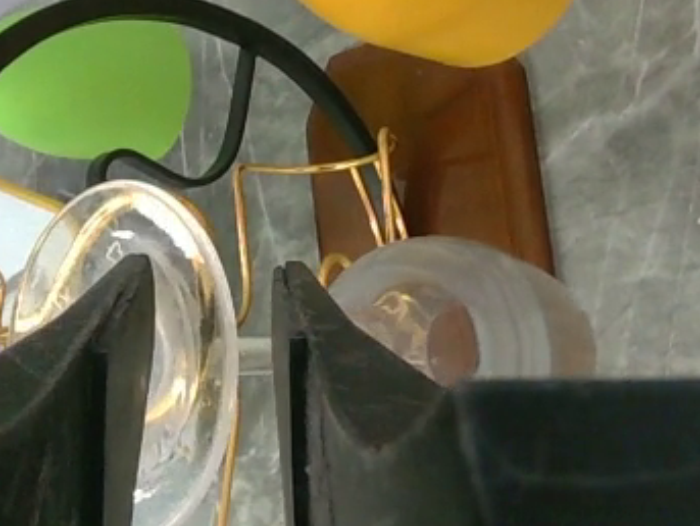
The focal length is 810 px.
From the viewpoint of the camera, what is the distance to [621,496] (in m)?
0.04

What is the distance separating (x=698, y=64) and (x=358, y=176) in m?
0.16

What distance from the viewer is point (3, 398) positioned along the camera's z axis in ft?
0.25

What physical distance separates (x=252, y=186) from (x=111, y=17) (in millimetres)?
239

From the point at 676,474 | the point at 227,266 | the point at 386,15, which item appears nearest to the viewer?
the point at 676,474

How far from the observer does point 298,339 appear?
0.11 metres

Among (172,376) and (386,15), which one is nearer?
(172,376)

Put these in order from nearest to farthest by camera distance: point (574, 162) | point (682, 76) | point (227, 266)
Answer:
1. point (682, 76)
2. point (574, 162)
3. point (227, 266)

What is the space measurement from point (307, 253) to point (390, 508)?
43.7cm

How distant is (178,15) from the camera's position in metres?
0.31

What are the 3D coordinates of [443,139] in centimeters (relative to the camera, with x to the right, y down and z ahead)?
(4.6, -6.2, 40.6)

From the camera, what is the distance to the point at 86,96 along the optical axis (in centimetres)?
36.7

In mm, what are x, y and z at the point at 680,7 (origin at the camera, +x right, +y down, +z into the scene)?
(136, -107, 341)

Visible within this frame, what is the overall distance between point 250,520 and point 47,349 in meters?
0.48

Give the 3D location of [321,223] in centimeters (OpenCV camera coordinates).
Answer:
(-1.7, -2.3, 46.5)

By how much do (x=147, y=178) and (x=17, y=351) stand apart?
0.21 meters

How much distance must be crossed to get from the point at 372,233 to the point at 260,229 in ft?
0.35

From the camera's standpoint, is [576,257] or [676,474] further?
[576,257]

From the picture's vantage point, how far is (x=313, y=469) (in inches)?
3.71

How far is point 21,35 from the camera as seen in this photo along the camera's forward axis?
0.25 metres

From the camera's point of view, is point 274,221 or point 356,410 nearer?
point 356,410

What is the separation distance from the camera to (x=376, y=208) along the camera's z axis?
1.357ft

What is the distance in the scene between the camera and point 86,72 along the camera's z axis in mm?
364
